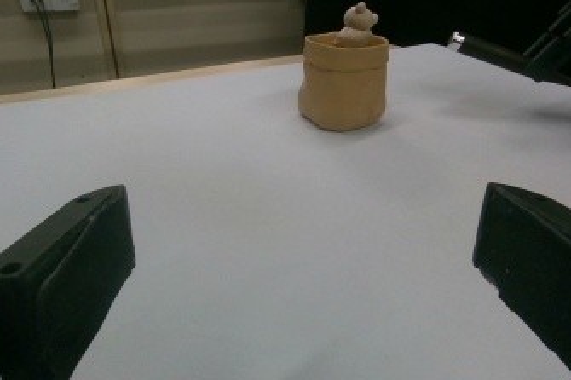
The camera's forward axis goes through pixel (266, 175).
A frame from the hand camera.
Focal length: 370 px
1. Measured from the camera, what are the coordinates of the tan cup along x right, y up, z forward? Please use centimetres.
(6.7, 7.2, 32.8)
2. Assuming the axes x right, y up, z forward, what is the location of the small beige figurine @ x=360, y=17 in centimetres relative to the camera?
(8.7, 14.7, 34.1)
